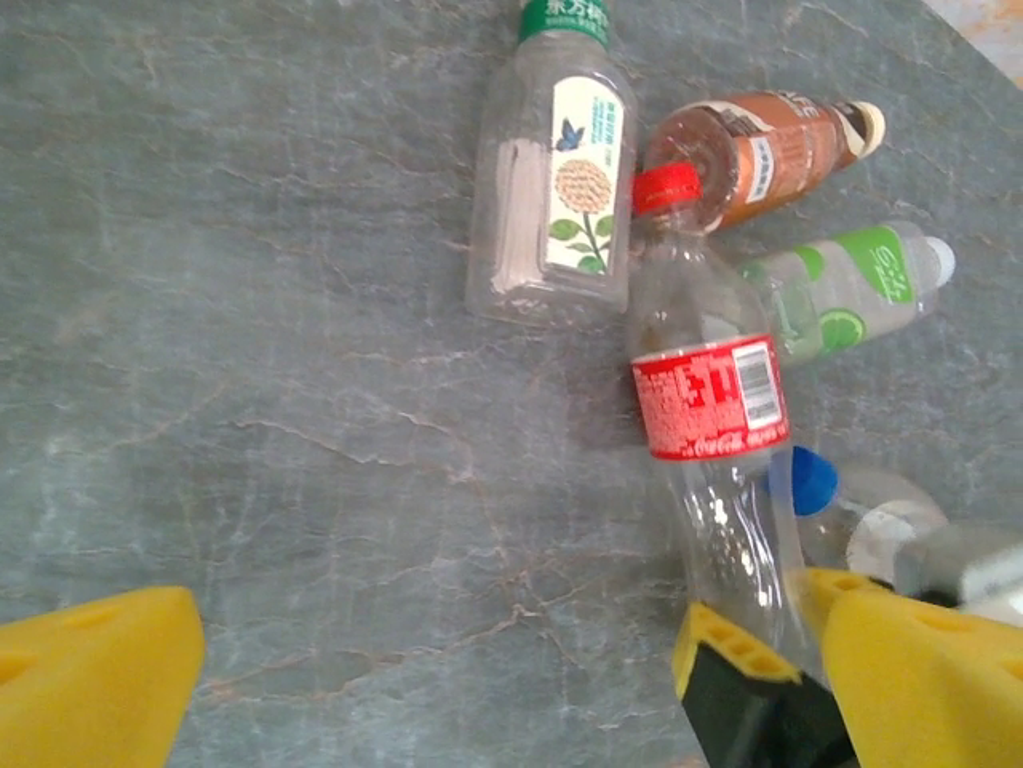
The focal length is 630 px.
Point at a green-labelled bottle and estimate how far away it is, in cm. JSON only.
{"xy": [847, 288], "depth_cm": 29.8}
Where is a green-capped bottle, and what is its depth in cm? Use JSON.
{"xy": [550, 192], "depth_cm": 23.5}
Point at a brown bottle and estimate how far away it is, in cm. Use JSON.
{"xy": [761, 152], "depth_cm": 27.3}
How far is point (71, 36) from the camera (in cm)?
22.6
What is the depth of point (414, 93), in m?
0.278
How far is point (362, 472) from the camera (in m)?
0.259
